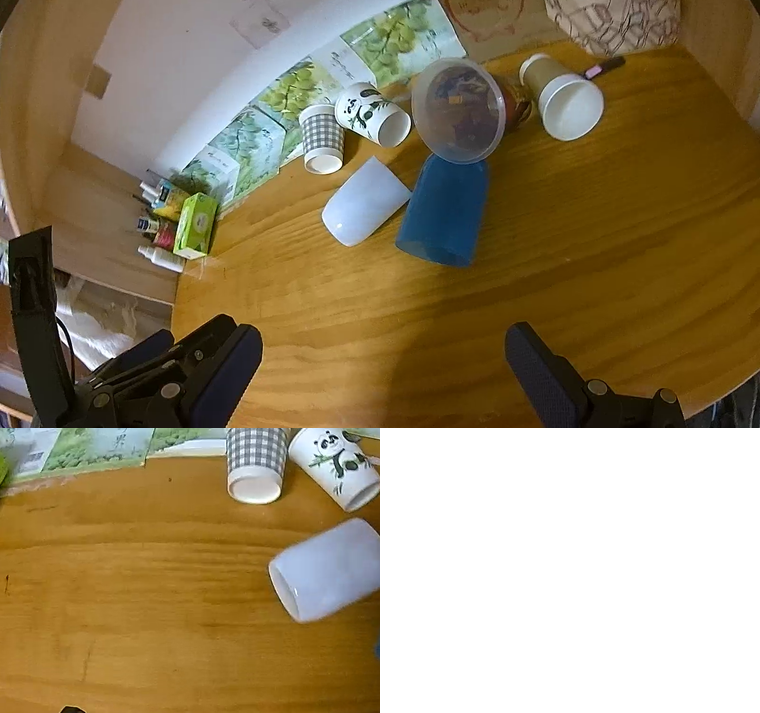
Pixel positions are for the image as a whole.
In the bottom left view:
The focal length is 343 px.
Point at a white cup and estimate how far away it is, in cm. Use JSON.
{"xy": [332, 577], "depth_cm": 25.4}
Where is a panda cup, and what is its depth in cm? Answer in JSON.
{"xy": [338, 463], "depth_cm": 29.1}
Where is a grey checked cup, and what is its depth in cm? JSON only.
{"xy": [257, 455], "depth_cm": 29.6}
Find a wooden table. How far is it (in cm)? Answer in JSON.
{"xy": [174, 630], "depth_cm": 29.6}
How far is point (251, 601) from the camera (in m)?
0.302
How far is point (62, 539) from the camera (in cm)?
33.9
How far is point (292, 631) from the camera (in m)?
0.290
